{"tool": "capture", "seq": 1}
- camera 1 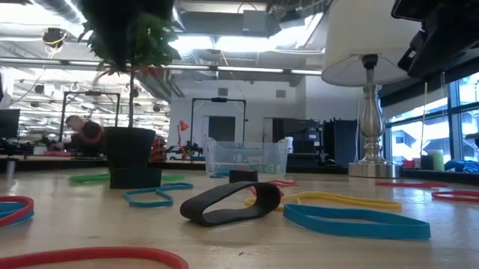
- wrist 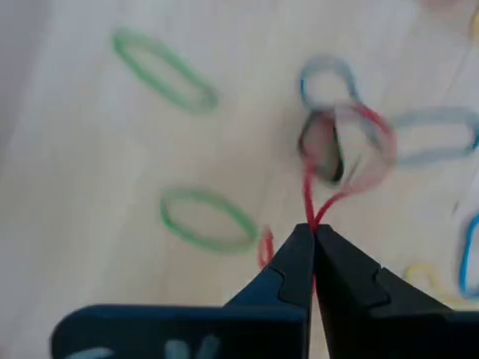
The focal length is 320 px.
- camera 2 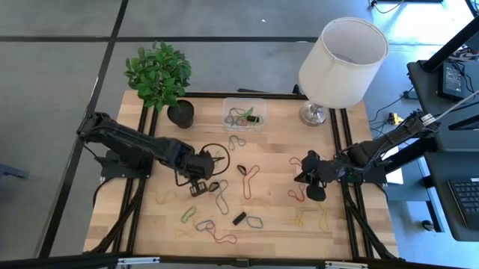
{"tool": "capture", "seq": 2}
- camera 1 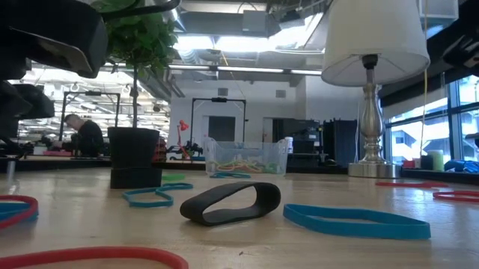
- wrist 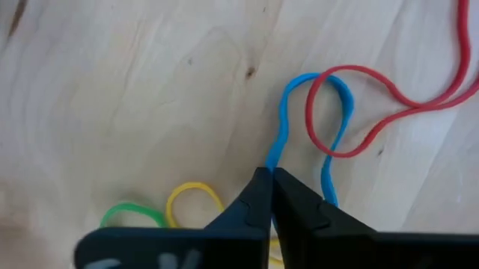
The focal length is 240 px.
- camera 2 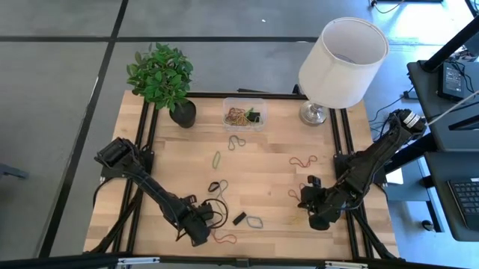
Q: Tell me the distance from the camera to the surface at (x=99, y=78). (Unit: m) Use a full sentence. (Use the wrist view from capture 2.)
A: The range from the camera to the surface at (x=99, y=78) is 0.085m.
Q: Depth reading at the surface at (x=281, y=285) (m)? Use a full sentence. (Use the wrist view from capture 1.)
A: The distance from the camera to the surface at (x=281, y=285) is 0.064m.
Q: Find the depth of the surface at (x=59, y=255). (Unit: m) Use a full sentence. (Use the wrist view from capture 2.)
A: The distance from the camera to the surface at (x=59, y=255) comes out to 0.095m.
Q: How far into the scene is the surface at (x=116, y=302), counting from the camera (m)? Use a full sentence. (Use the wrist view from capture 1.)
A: The distance from the camera to the surface at (x=116, y=302) comes out to 0.254m.
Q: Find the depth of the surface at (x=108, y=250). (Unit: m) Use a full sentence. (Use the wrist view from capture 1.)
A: Seen from the camera, the surface at (x=108, y=250) lies at a depth of 0.250m.
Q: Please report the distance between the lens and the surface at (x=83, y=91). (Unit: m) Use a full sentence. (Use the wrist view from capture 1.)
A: Along the camera's viewing axis, the surface at (x=83, y=91) is 0.238m out.
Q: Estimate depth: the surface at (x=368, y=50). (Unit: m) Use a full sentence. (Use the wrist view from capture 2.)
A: From the lens, the surface at (x=368, y=50) is about 0.092m away.
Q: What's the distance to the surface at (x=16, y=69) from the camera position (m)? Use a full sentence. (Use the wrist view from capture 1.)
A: The depth of the surface at (x=16, y=69) is 0.239m.
